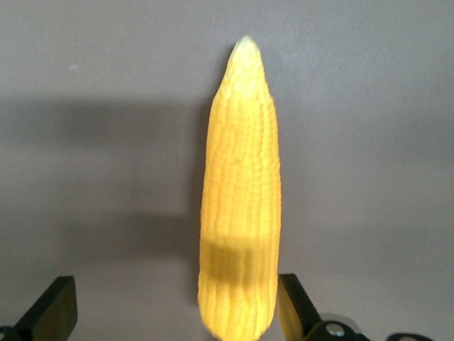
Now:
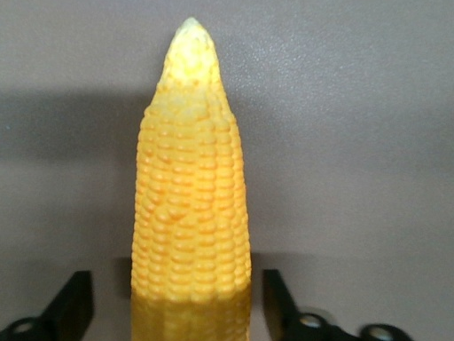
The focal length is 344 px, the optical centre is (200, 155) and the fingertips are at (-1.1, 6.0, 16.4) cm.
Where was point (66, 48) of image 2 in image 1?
[156, 53]
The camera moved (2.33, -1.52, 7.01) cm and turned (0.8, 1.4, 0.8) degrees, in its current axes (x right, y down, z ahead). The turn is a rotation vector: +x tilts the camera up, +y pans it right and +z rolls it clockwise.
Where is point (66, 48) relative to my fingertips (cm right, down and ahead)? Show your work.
Same point in image 1: (156, 53)
Lens distortion: small
With the camera's turn undone = (156, 53) rotated by (-0.8, -1.4, -0.8) degrees = (146, 59)
Disparity in x = 146 - 66 = 80 px
Pixels from centre = 146 - 200 = -54 px
Depth = (focal length * move right - pixels from centre * move ahead) / disparity = (344 * 2.33 - (-54) * 7.01) / 80 = (801.52 - (-378.54)) / 80 = 1180.06 / 80 = 14.8 cm
Right of the camera = (x - centre x) * depth / focal length = (66 - 200) * 14.8 / 344 = -5.8 cm
Down from the camera = (y - centre y) * depth / focal length = (48 - 155) * 14.8 / 344 = -4.6 cm
Offset = (right, down, depth) - fingertips = (-5.8, -4.6, 14.8) - (-1.1, 6.0, 16.4) = (-4.7, -10.6, -1.6) cm
Would the fingertips close on that exact spot? no
